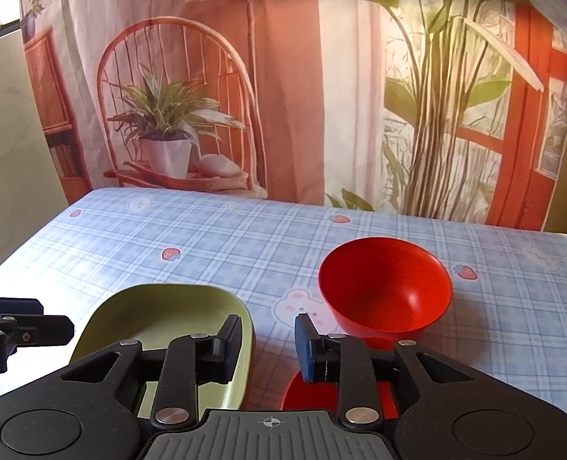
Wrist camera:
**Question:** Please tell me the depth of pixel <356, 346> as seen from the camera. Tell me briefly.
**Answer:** Roughly 0.087 metres.

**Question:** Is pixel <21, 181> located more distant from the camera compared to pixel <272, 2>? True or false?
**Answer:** true

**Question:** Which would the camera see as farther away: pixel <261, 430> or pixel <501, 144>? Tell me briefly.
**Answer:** Pixel <501, 144> lies farther out.

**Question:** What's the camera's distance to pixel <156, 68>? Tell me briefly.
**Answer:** Close to 0.523 metres.

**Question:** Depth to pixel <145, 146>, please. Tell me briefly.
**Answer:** That's 0.641 metres.

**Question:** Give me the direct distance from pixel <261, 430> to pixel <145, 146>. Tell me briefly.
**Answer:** They're about 0.695 metres apart.

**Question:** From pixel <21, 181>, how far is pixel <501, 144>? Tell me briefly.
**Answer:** Just about 1.282 metres.

